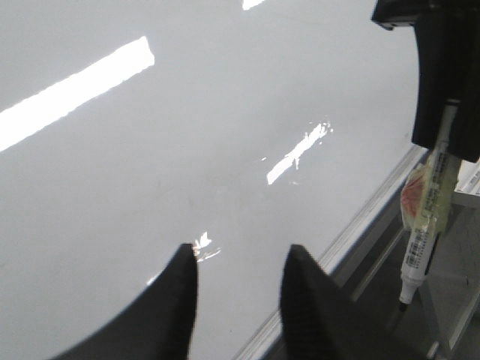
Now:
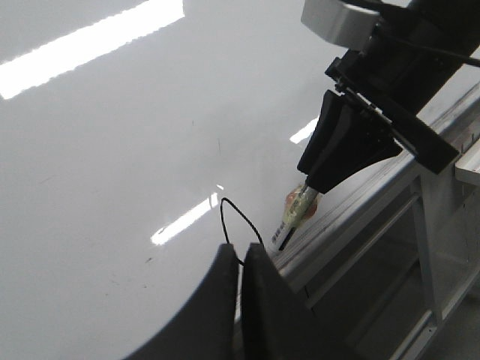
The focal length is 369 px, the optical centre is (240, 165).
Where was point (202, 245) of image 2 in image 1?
hidden
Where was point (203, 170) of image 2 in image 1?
[174, 232]
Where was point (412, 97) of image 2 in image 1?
moved
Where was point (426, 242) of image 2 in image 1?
hidden
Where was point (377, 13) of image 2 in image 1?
moved
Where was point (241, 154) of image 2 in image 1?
[215, 209]
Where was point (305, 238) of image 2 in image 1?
hidden
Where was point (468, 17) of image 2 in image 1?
moved
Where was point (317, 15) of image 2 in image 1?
moved
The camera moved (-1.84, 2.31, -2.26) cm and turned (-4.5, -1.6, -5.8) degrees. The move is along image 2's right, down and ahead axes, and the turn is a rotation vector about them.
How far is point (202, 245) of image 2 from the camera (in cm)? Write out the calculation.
Same point in image 1: hidden, so can't triangulate
Depth ≈ 34.3 cm
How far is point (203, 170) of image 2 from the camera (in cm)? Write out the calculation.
Same point in image 1: (174, 232)
Lens distortion: small
With the camera's turn undone = (174, 232) rotated by (4.5, 1.6, 5.8) degrees = (180, 196)
Disparity in y = 196 - 170 = 26 px
Pixels from centre = 196 - 165 = 31 px
Depth = (focal length · move down - pixels from centre · move ahead) / disparity = (369 · 2.31 - 31 · (-2.26)) / 26 = (852.39 - (-70.06)) / 26 = 922.45 / 26 = 35.5 cm
